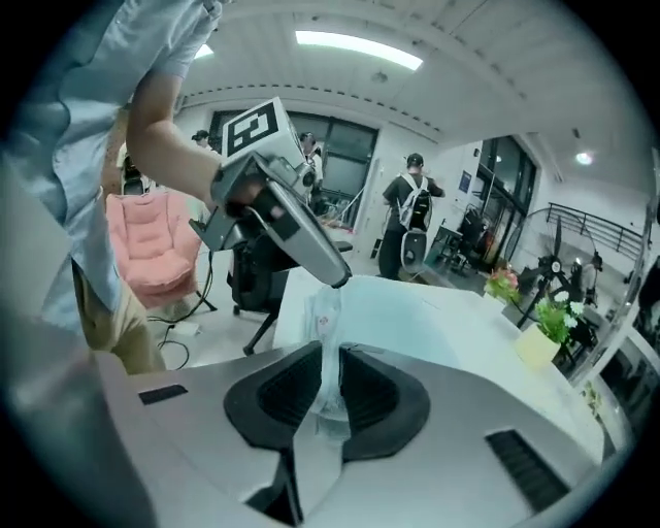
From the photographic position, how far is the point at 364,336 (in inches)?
8.35

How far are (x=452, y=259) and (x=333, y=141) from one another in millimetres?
3574

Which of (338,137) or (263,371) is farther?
(338,137)

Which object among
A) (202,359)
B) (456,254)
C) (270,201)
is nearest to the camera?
(270,201)

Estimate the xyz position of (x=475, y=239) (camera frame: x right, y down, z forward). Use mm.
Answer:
(3210, -606, 2701)

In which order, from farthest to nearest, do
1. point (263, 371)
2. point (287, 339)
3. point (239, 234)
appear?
point (287, 339) → point (239, 234) → point (263, 371)

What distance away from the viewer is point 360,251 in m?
2.722

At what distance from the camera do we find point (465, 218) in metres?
2.793

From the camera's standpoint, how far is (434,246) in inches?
112.84

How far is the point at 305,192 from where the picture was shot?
17.6 centimetres

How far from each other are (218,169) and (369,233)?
2652mm

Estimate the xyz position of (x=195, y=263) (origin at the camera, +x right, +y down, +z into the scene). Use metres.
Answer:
(-0.850, -0.022, 0.798)

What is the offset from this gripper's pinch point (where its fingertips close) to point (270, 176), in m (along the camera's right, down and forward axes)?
(-0.043, -0.128, 0.008)

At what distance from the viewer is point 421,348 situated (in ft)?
0.682

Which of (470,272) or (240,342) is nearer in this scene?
(240,342)

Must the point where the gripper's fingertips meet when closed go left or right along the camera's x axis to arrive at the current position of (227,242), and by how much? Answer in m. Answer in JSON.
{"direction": "left", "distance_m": 0.100}

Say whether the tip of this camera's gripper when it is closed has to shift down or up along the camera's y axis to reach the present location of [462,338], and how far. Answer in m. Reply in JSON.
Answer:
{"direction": "down", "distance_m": 0.090}

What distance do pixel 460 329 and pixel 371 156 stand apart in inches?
129.99

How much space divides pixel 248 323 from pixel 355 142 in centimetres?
342.4

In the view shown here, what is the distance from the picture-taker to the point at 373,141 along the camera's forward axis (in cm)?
253.8

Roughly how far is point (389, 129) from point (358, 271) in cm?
270.3

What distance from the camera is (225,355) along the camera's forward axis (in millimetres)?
766

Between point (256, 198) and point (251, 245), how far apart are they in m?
0.061

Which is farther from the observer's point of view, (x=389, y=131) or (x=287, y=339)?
(x=389, y=131)

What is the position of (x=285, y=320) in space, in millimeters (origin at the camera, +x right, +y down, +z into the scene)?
(-64, 74, 207)

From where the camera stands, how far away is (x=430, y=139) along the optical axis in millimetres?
2229

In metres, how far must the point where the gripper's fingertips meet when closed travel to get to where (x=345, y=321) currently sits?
0.136
